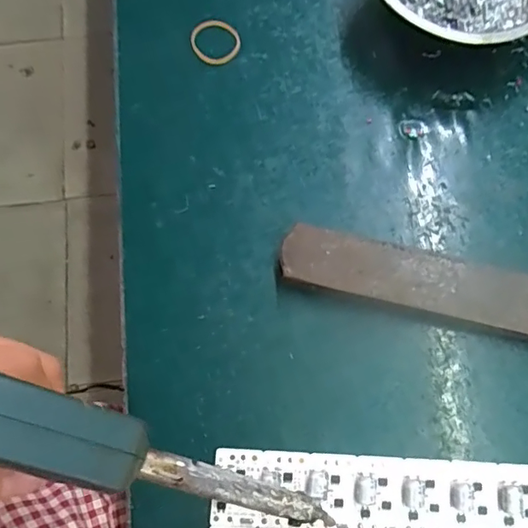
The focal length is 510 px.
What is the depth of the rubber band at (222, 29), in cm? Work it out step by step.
Edge pixels: (189, 43), (241, 43)
True span ≈ 3.3 cm
Span in the image = 241 - 189 = 52 px
Depth = focal length × true span / span in the image = 510 × 3.3 / 52 = 32.4 cm
